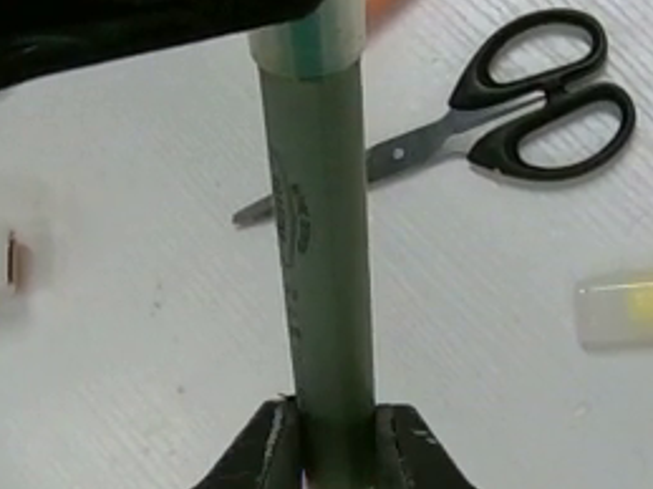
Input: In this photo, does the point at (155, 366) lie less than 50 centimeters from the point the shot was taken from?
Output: yep
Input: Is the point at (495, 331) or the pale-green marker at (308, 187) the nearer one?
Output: the pale-green marker at (308, 187)
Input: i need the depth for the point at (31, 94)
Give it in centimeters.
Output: around 43.4 centimeters
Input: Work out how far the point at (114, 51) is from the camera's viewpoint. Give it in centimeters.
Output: around 8.9 centimeters
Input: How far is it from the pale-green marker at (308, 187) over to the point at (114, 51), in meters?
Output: around 0.031 meters
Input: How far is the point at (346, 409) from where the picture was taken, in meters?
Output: around 0.132 meters
